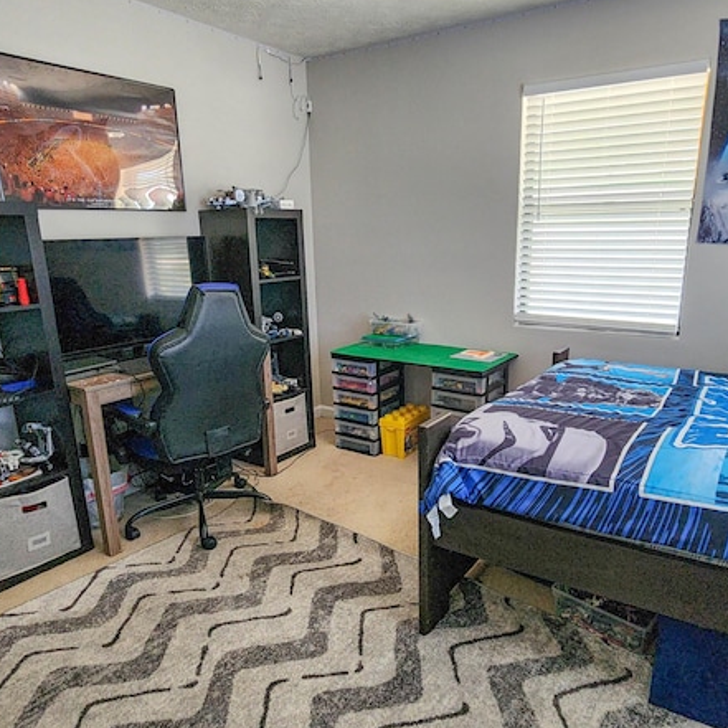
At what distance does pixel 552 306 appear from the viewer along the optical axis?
3203 millimetres

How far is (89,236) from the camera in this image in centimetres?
285

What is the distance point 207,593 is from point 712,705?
175 centimetres

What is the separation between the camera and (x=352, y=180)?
3802 millimetres

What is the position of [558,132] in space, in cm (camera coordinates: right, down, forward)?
(105, -123, 302)

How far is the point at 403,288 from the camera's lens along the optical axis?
3.71 m

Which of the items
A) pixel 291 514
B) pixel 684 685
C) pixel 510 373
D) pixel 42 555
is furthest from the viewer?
pixel 510 373

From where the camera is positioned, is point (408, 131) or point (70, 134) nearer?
point (70, 134)

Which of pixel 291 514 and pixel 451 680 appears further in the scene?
pixel 291 514

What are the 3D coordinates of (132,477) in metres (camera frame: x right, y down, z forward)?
(-1.25, 0.63, 3.11)

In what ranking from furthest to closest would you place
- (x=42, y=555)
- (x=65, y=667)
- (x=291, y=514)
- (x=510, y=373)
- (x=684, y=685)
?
(x=510, y=373) → (x=291, y=514) → (x=42, y=555) → (x=65, y=667) → (x=684, y=685)

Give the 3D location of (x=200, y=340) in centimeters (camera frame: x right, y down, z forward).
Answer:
(-65, -9, 229)

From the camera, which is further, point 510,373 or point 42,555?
point 510,373

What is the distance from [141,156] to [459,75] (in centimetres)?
181

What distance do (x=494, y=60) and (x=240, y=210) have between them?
5.33 ft

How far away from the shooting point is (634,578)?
1.45 m

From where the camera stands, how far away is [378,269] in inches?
150

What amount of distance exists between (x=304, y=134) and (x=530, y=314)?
1967mm

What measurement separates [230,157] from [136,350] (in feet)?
4.36

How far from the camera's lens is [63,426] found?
7.93 feet

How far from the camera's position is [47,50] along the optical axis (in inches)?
104

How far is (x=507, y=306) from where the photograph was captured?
3327 mm

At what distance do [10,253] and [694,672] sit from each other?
2.86 m
